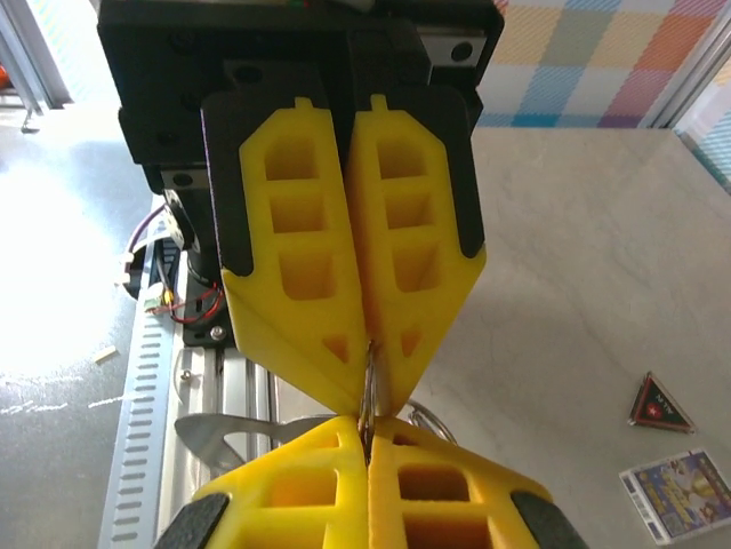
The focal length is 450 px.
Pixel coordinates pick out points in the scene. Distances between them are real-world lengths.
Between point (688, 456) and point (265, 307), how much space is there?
0.489 metres

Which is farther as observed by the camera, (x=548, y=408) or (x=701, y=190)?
(x=701, y=190)

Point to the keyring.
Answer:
[223,431]

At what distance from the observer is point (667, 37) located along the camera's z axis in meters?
0.703

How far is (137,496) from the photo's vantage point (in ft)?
1.176

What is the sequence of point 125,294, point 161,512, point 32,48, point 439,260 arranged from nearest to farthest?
point 439,260
point 161,512
point 125,294
point 32,48

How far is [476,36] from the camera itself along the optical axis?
0.119 m

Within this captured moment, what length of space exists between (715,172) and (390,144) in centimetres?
88.5

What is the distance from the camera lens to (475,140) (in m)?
0.697

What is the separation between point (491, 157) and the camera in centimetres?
67.5

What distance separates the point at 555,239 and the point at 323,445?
576 mm

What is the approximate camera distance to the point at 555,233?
0.592 metres

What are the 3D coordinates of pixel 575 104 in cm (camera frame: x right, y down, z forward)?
(37.7, -30.1, 78.2)

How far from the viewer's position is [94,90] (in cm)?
63.2

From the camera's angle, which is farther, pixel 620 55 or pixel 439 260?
pixel 620 55

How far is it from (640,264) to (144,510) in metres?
0.614

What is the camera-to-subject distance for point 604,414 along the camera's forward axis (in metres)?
0.447

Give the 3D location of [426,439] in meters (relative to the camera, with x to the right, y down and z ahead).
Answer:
(0.012, 0.029, 0.080)
